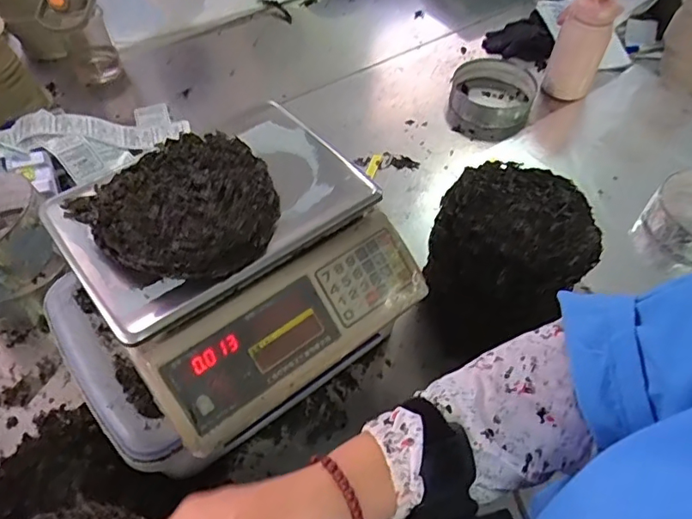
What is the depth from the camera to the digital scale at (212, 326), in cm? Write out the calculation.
Opposite edges: (111, 332), (380, 187)
True size across the line of sight ≈ 35.7 cm
Size in the image = sqrt((380 - 111)^2 + (332 - 187)^2) = 306 px
Focal length ≈ 540 px
Distance from the camera = focal length * true size / size in the image = 540 * 35.7 / 306 = 63.0 cm
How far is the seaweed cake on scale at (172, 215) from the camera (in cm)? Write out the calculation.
Opposite edges: (63, 205), (280, 205)
True size across the line of sight ≈ 23.5 cm
Size in the image = 280 - 63 = 217 px
Distance from the camera = focal length * true size / size in the image = 540 * 23.5 / 217 = 58.5 cm
